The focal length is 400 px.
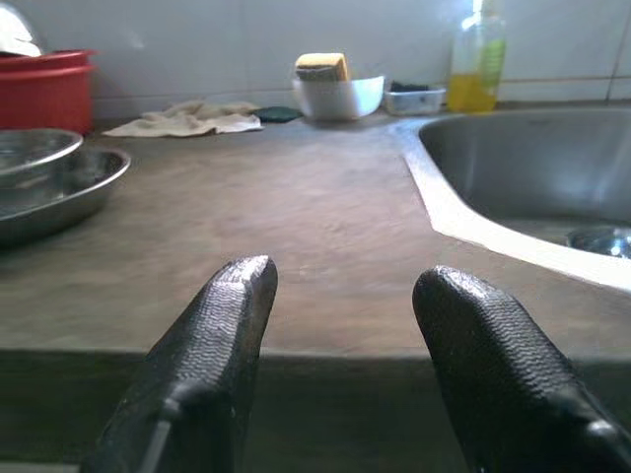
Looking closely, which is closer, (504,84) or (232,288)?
(232,288)

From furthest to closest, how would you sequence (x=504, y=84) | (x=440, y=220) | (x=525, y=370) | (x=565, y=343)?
(x=504, y=84), (x=440, y=220), (x=565, y=343), (x=525, y=370)

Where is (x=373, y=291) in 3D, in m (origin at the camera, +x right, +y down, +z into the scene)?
(0.026, 0.026, 0.190)

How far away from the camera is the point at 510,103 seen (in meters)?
0.615

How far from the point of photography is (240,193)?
327 millimetres

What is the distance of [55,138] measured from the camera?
12.50 inches

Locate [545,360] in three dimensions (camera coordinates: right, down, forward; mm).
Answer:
(36, 19, 63)

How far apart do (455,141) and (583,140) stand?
19.3cm

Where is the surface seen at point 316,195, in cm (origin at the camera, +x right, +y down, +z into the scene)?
(-0.1, -3.2, 31.2)

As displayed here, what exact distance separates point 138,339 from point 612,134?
0.668 m

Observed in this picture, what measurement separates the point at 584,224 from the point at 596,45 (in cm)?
26.4

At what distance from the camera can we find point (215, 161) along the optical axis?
16.69 inches

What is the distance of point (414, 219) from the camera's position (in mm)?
260

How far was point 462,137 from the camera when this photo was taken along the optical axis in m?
0.577

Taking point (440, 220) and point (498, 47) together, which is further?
point (498, 47)

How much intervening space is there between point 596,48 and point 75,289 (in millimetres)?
728

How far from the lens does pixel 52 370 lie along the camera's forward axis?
0.175 metres

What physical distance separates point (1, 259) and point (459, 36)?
22.65 inches

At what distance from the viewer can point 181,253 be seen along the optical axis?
23.5cm

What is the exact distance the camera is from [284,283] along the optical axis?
0.658 ft

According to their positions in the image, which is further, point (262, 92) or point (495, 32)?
point (262, 92)

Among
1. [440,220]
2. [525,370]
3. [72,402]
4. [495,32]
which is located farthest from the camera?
[495,32]

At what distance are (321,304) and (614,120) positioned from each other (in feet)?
1.970
